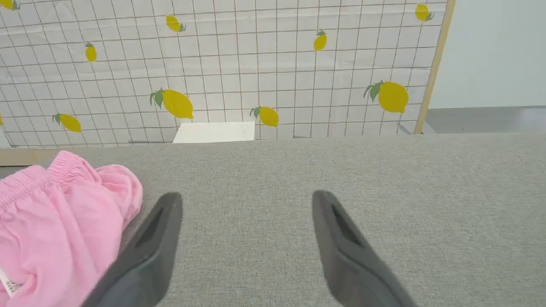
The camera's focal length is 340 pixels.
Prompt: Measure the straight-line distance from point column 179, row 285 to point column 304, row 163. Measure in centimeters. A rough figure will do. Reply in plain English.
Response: Going straight from point column 179, row 285 to point column 304, row 163 covers 21 centimeters.

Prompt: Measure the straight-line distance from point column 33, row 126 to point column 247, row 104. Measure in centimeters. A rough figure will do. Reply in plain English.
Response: Going straight from point column 33, row 126 to point column 247, row 104 covers 67 centimeters.

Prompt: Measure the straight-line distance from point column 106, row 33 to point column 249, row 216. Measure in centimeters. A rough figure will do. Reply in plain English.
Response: Going straight from point column 106, row 33 to point column 249, row 216 covers 74 centimeters.

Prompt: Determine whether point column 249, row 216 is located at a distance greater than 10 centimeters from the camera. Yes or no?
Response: yes

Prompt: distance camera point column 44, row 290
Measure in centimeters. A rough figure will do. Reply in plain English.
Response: The camera's distance to point column 44, row 290 comes out to 18 centimeters.

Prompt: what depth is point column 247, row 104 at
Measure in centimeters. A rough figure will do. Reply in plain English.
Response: Point column 247, row 104 appears at a camera distance of 95 centimeters.

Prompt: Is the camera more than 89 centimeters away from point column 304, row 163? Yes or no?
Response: no

